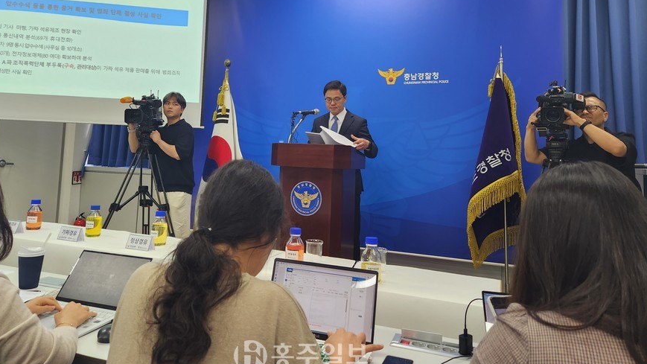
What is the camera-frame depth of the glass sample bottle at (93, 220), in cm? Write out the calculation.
Opposite edges: (94, 204), (93, 237)
True span across the line of sight: about 19.4 cm
Span in pixels = sqrt((94 - 93)^2 + (237 - 204)^2) = 33 px
Focal length: about 480 px
Distance = focal length * true span / span in pixels = 480 * 19.4 / 33 = 282.2 cm
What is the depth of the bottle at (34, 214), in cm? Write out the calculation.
Opposite edges: (35, 198), (33, 230)
True span across the line of sight: about 19.5 cm
Span in pixels = sqrt((35 - 33)^2 + (230 - 198)^2) = 32 px
Distance = focal length * true span / span in pixels = 480 * 19.5 / 32 = 292.5 cm
